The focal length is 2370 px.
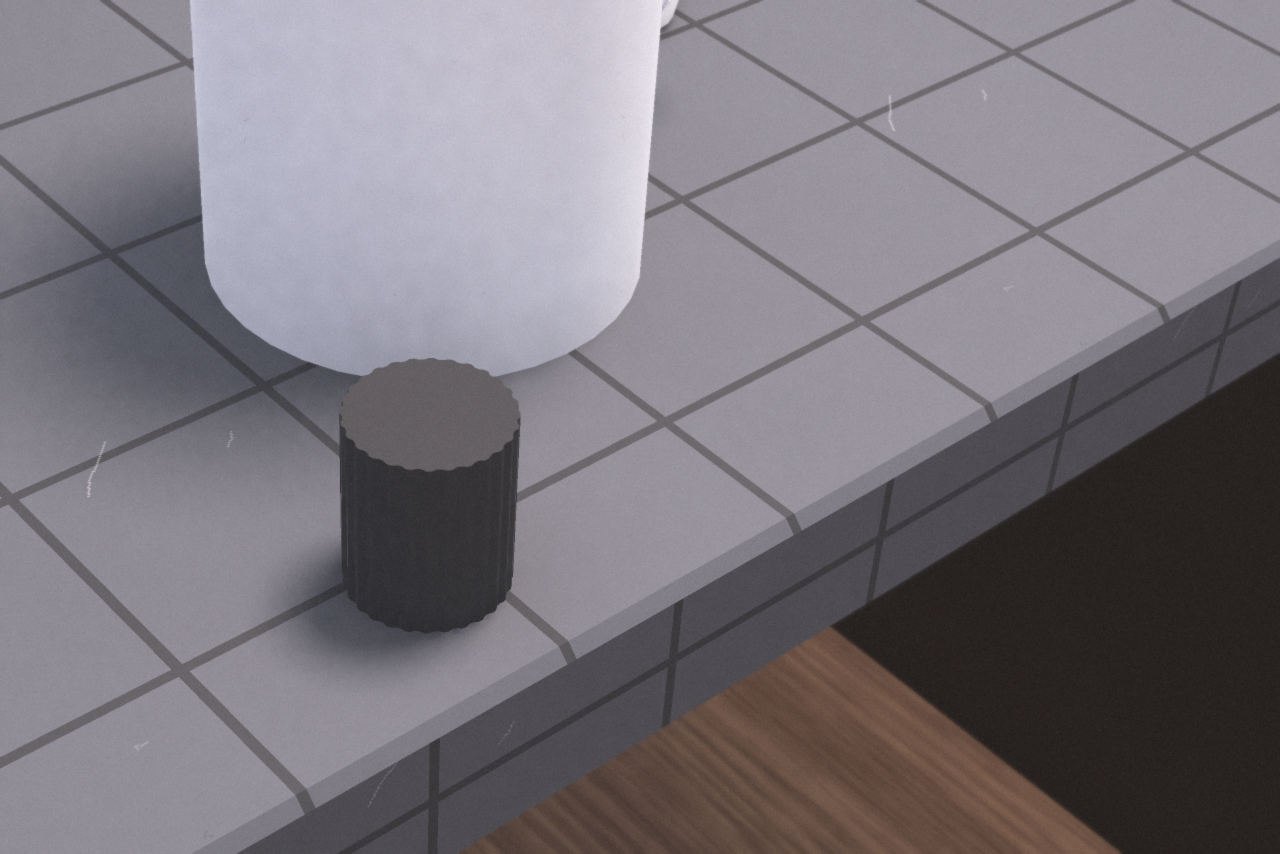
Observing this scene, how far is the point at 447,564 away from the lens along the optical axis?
32.2 cm

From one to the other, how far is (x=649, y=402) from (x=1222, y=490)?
0.750 m

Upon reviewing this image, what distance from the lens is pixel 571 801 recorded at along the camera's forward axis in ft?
4.034

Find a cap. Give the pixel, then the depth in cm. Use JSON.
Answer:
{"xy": [428, 493], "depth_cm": 31.4}

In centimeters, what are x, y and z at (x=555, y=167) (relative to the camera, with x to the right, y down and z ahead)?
(-1.3, -3.9, 35.6)

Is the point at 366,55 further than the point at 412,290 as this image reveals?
No

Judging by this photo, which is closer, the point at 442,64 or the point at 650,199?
the point at 442,64

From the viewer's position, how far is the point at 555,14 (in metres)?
0.339

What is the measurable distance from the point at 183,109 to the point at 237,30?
0.288 feet

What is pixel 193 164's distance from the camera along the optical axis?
16.42 inches

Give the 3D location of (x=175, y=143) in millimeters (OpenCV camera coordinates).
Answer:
(-83, -50, 422)

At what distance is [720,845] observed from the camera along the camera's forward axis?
3.981ft

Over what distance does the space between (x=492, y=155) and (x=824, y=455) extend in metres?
0.069

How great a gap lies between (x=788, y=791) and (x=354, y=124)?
939 millimetres

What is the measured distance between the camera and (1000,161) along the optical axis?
0.436 meters

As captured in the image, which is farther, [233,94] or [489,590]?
[233,94]

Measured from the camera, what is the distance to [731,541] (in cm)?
34.9

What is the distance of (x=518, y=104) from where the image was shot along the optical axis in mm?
345
